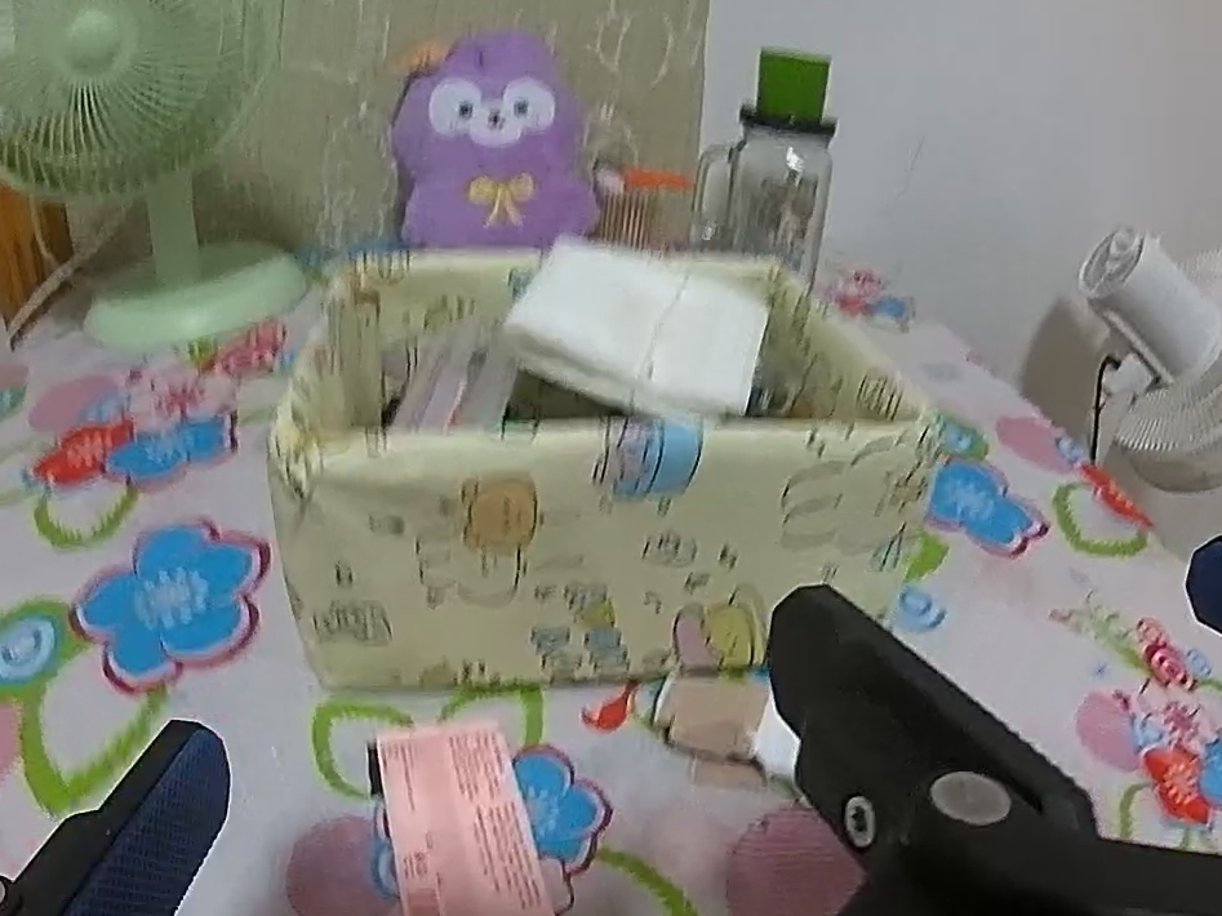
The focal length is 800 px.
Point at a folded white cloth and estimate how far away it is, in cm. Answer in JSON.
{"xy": [649, 337], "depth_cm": 27.6}
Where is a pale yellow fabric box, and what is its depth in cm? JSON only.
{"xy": [598, 556], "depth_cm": 22.1}
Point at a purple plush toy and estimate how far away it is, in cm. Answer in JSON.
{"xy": [492, 143], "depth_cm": 50.9}
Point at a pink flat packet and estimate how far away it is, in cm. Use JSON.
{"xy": [472, 866], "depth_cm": 19.7}
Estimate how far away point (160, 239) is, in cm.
49.3
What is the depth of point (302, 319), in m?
0.514
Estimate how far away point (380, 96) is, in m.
0.574
